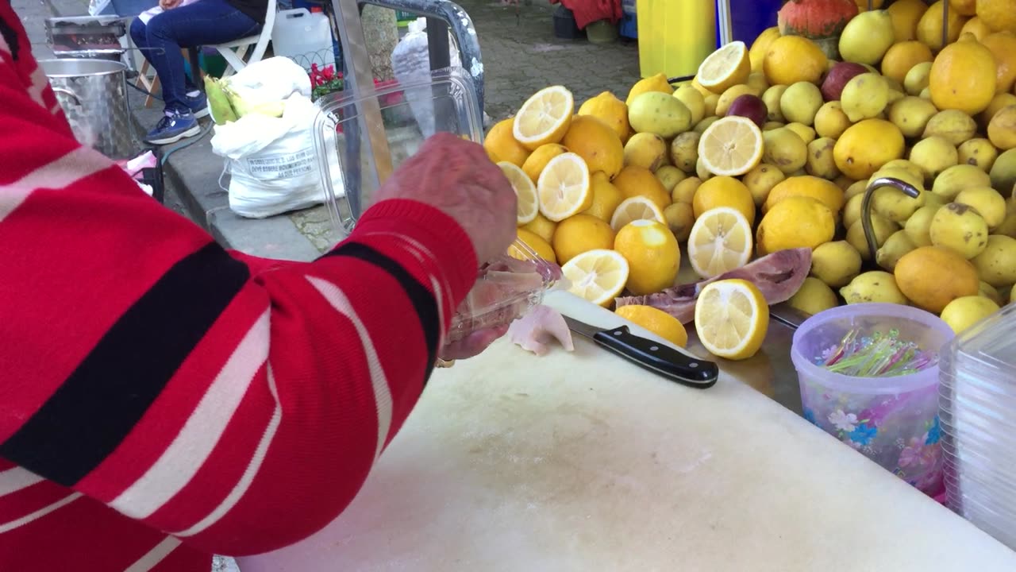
depth order the floral plastic tub seen at x=882, y=399 vs the surface at x=450, y=287 - farther: the floral plastic tub seen at x=882, y=399
the kitchen knife seen at x=649, y=354 camera range: 42 inches
dist the kitchen knife seen at x=649, y=354 to the floral plastic tub seen at x=882, y=399: 9 inches
the surface at x=966, y=434 distance from lens: 37 inches
the surface at x=523, y=478 camera depth: 38 inches
